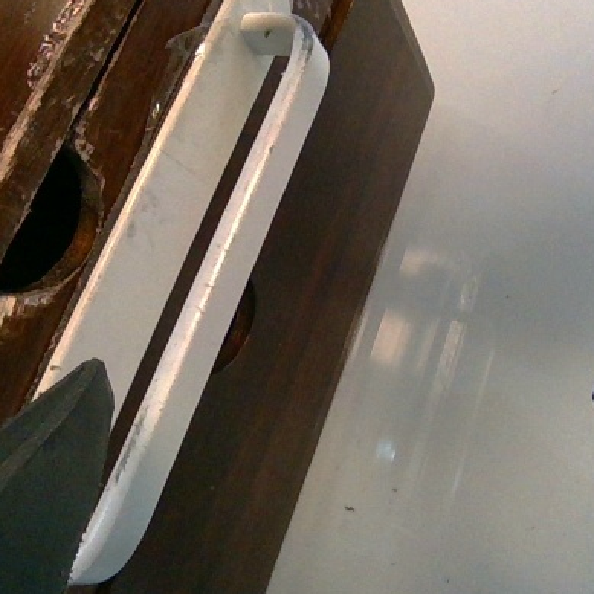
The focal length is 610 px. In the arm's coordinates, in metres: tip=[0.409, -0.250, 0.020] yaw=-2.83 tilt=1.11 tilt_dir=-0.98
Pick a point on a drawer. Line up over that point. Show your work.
Drawer: at (135, 109)
Where the gripper would land: (528, 514)
Offset right in the picture: about -0.059 m
Offset up in the picture: about 0.084 m
Picture right, in the arm's axes = (cos(yaw), sin(yaw)) = (cos(-2.83), sin(-2.83)) = (-0.952, -0.307)
Picture up, in the arm's axes = (-sin(yaw), cos(yaw)) = (0.307, -0.952)
Move = offset right * picture right + offset up * picture up = -0.059 * (-0.952, -0.307) + 0.084 * (0.307, -0.952) = (0.082, -0.062) m
Target = tip + move = (0.409, -0.250) + (0.082, -0.062) = (0.491, -0.312) m
Length of the move = sqrt(0.082^2 + (-0.062)^2) = 0.103 m
Lined up before moving (within 0.02 m)? 0.103 >= 0.02, so no
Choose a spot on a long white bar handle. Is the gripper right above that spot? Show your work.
Long white bar handle: at (206, 261)
Where the gripper would land: (528, 514)
Offset right in the picture: about -0.045 m
Offset up in the picture: about 0.044 m
Picture right, in the arm's axes = (cos(yaw), sin(yaw)) = (cos(-2.83), sin(-2.83)) = (-0.952, -0.307)
Picture up, in the arm's axes = (-sin(yaw), cos(yaw)) = (0.307, -0.952)
Move = offset right * picture right + offset up * picture up = -0.045 * (-0.952, -0.307) + 0.044 * (0.307, -0.952) = (0.056, -0.028) m
Target = tip + move = (0.409, -0.250) + (0.056, -0.028) = (0.465, -0.278) m
Length of the move = sqrt(0.056^2 + (-0.028)^2) = 0.063 m
Lined up (within 0.02 m)? 0.063 >= 0.02, so no
